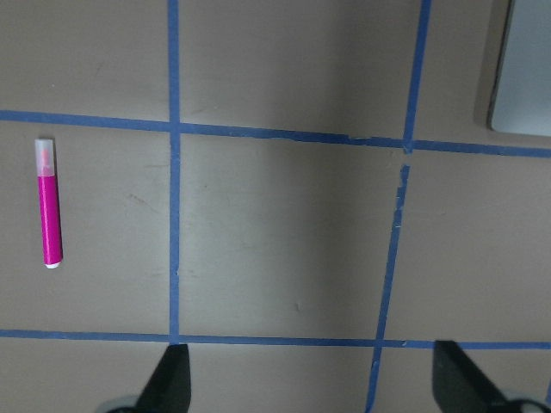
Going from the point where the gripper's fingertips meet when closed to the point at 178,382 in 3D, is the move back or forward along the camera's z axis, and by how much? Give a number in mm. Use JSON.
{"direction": "back", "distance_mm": 30}

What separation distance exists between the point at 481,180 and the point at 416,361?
0.235 metres

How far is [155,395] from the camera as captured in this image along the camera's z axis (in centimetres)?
11.2

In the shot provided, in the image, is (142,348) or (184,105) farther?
(142,348)

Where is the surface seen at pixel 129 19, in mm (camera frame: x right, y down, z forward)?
(-138, -176, 371)

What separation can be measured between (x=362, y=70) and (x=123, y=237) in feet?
0.992

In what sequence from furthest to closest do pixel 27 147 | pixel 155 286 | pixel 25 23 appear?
pixel 155 286 → pixel 27 147 → pixel 25 23

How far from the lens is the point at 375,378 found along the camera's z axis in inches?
19.59

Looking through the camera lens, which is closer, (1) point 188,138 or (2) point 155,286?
(1) point 188,138

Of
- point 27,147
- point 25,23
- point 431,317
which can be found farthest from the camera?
point 431,317

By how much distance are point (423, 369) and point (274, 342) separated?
0.193 m

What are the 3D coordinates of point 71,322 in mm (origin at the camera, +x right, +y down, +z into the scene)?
(-232, 128, 448)

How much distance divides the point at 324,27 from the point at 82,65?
0.234m

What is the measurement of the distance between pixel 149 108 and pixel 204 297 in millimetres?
212

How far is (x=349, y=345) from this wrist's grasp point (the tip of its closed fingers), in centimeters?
34.8

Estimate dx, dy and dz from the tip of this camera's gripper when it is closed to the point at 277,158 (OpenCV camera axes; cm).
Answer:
(-1.3, -10.9, 25.6)

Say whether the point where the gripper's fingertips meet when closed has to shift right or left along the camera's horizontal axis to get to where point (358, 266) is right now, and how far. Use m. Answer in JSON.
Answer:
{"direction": "right", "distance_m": 0.080}

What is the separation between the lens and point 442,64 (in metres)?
0.403

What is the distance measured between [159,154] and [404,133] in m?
0.254

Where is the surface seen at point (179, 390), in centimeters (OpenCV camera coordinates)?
(-3.2, 6.0, 13.1)

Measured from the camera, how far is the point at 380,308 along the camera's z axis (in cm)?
47.2

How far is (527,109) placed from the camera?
0.412 metres

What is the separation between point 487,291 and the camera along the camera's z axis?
1.563 ft

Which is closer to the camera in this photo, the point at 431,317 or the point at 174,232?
the point at 174,232

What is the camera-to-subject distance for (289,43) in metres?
0.387

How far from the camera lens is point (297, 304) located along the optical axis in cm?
46.2

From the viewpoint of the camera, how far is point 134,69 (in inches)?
15.07
